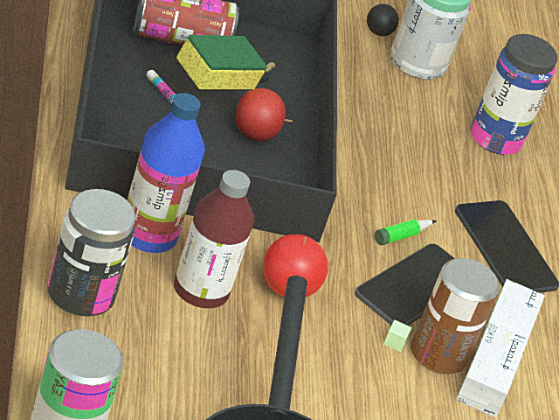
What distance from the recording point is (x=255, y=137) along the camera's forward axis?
248.9 centimetres

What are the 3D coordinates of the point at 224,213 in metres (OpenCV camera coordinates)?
(-0.059, 0.003, 2.199)

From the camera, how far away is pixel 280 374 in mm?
2082

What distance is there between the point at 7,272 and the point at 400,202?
860 mm

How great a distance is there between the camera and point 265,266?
2.300 metres

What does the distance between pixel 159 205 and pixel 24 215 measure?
1.013 meters

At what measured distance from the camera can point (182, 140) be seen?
7.320 feet

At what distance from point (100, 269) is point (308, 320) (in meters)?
0.266

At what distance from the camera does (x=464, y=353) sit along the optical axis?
7.461 feet

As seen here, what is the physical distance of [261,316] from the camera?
2.289 m

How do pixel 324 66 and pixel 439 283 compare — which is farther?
pixel 324 66

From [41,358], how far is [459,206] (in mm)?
606

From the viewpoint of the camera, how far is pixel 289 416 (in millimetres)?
2058

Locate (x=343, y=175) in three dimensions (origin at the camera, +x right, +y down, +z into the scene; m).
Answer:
(0.078, -0.042, 2.511)

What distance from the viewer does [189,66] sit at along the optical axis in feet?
8.050

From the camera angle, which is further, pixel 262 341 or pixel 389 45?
pixel 389 45

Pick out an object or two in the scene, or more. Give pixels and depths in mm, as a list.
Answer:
- block (397, 336): 2292 mm
- can (454, 316): 2233 mm
